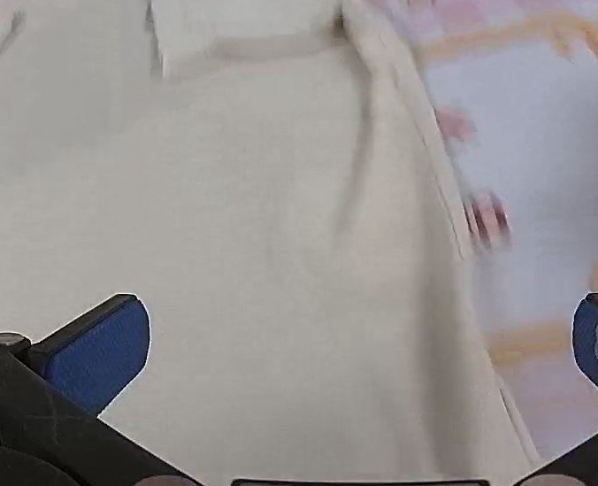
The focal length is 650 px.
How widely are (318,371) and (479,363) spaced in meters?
0.06

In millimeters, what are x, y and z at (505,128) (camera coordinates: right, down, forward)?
(94, -51, 289)

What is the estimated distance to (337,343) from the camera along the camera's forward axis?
23.7 centimetres

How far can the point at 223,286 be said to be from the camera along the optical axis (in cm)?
27.0

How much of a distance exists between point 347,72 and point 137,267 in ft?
0.51

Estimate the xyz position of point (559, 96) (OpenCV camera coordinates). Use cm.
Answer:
(12.5, -6.8, 29.4)

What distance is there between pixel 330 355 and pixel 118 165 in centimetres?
17.5

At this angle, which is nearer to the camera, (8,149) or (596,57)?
(596,57)

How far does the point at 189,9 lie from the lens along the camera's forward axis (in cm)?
44.3

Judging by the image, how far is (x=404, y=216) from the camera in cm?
27.0

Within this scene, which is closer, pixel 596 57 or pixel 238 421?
pixel 238 421

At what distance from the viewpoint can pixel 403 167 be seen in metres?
0.29

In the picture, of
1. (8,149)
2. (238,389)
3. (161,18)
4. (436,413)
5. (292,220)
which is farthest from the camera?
(161,18)

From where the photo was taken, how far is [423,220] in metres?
0.27

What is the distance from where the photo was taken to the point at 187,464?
8.63 inches

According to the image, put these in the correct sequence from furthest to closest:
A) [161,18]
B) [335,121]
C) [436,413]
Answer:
[161,18]
[335,121]
[436,413]

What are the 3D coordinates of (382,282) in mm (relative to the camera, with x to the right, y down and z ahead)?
(32, 15, 251)

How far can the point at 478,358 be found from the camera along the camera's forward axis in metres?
0.22

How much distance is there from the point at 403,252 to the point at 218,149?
0.400 ft

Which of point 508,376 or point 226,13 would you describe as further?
point 226,13

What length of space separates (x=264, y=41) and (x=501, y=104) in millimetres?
157

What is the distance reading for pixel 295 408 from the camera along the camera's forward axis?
0.22 m

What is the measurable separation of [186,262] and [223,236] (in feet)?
0.07
